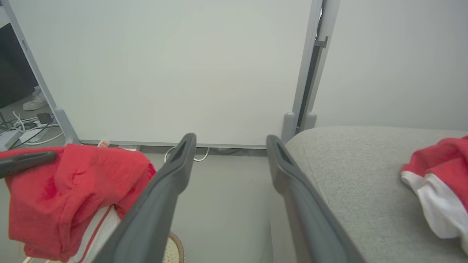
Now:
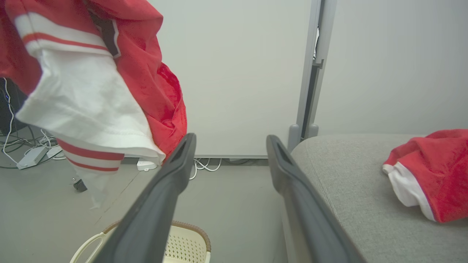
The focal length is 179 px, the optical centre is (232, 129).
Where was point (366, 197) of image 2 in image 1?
[381, 216]
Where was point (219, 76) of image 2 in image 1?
[205, 53]
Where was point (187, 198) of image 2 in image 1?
hidden
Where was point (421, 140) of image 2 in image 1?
[463, 144]
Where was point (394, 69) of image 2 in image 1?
[407, 52]
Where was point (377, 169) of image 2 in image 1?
[393, 176]
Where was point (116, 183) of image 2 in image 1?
hidden
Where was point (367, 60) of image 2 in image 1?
[377, 40]
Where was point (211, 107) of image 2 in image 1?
[195, 90]
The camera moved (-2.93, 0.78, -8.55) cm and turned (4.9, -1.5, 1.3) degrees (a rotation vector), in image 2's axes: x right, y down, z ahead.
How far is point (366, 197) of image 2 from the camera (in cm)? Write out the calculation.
Match in image 1: (381, 216)
Lens distortion: too large to triangulate
Depth by eye ≈ 26.8 cm
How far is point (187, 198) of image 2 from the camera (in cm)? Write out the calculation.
Match in image 1: hidden, so can't triangulate
Depth by eye ≈ 72.9 cm
